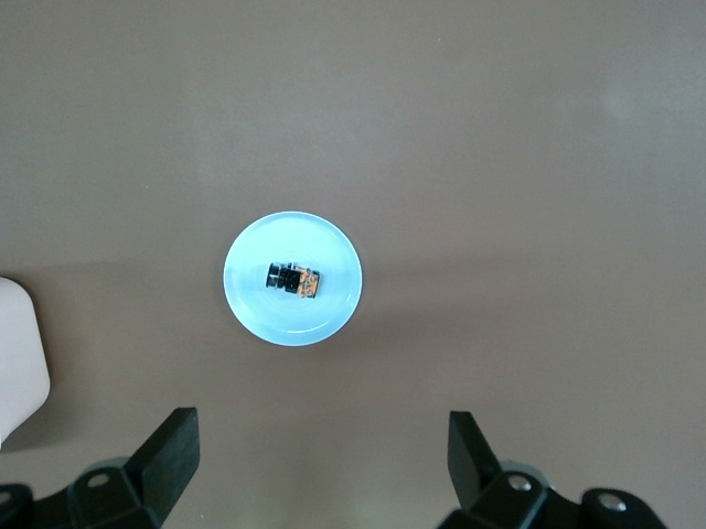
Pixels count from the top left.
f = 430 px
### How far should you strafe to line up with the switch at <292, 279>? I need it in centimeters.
6.8 centimeters left

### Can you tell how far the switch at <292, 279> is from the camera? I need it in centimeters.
approximately 56.5 centimeters

